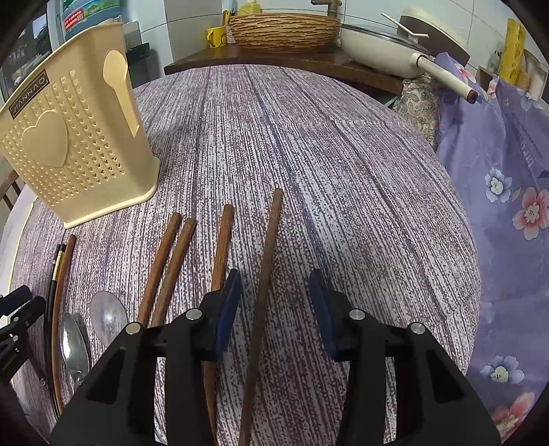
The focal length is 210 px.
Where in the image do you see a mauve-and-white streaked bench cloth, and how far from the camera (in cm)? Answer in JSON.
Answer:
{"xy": [326, 172], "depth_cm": 18.1}

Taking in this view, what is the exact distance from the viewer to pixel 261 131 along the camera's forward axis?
219mm

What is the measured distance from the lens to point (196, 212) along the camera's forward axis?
158 millimetres

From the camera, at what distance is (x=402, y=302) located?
0.116 metres

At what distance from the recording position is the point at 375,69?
0.422 meters

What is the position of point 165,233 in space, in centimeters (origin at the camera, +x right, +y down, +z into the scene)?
(-8.1, 0.9, 14.2)

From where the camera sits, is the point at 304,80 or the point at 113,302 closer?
the point at 113,302

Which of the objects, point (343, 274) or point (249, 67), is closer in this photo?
point (343, 274)

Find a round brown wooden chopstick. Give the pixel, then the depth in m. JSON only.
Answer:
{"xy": [266, 271], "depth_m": 0.131}

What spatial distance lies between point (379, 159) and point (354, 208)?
0.082 meters

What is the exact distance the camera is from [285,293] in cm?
12.3

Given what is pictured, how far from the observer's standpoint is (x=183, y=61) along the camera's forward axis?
540mm

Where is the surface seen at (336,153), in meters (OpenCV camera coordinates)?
(0.061, -0.067, 0.196)

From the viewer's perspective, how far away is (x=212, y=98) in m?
0.283

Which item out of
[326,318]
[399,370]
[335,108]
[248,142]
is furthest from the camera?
[335,108]

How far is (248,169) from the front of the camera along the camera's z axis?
18.4 centimetres

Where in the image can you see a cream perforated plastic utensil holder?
(74, 144)

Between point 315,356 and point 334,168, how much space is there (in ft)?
0.498

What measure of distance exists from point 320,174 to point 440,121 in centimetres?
49.4

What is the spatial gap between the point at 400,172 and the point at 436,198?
0.156ft
